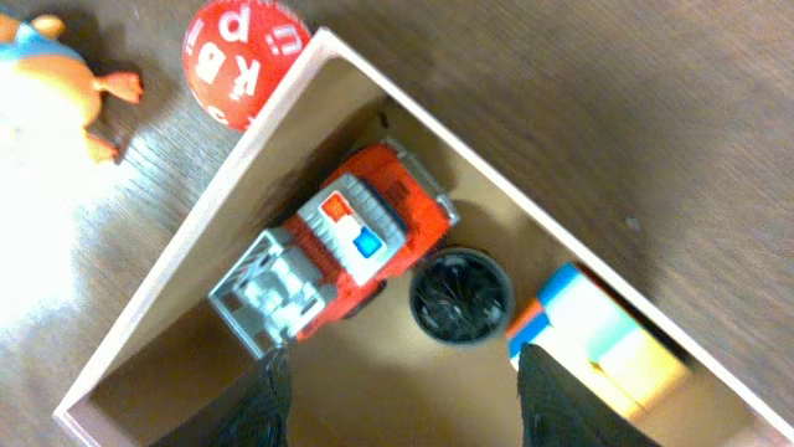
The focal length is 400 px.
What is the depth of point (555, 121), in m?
0.208
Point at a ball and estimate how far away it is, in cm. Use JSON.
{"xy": [246, 37], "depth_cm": 17.3}
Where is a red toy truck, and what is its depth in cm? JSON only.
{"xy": [315, 267], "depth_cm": 16.4}
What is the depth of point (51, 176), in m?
0.275
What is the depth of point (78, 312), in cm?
28.4
